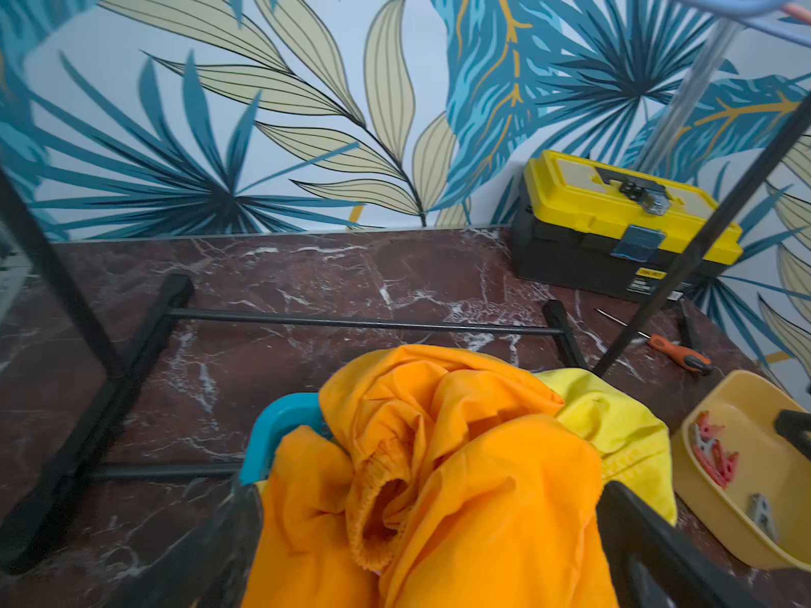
The separation between the fingertips and the orange cloth at pixel (449, 514) measures 15.1 cm.
